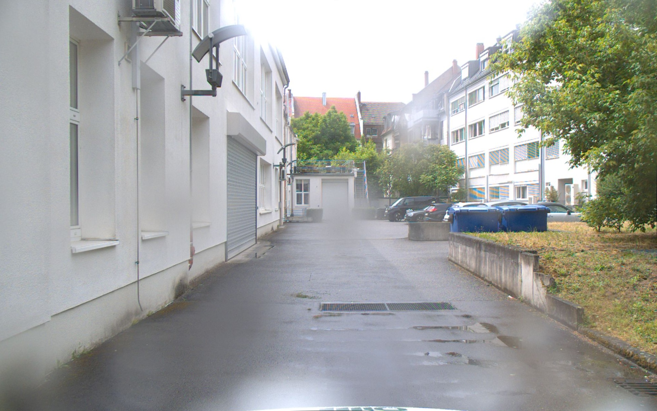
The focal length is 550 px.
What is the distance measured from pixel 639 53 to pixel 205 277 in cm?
904

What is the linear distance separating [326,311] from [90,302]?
146 inches

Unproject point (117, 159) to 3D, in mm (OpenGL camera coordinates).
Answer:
(-2529, 475, -6467)

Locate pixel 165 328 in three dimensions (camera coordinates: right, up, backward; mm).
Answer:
(-2205, -1575, -7225)

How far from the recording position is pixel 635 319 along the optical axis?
659 cm

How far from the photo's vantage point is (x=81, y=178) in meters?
6.06

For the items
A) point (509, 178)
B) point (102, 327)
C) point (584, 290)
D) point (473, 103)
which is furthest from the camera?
point (473, 103)

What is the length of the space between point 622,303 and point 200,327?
557cm

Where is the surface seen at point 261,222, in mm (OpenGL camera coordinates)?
(-2908, -787, -22105)

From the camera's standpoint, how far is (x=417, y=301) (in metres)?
9.26

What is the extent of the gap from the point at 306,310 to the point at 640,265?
4977 millimetres

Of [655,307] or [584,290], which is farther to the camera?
[584,290]

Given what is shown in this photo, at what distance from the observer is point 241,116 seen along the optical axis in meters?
16.9

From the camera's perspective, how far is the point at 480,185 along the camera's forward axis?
5334 cm

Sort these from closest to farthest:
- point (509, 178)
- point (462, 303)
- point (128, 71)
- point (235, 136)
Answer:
point (128, 71), point (462, 303), point (235, 136), point (509, 178)

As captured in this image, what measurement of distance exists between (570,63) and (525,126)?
6.28 ft

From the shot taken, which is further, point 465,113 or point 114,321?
point 465,113

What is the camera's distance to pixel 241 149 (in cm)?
1695

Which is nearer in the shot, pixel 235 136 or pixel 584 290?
pixel 584 290

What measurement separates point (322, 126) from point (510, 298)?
71.1 m

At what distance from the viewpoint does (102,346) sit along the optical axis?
234 inches

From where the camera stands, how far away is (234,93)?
51.5 ft

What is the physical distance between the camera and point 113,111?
6.45 meters
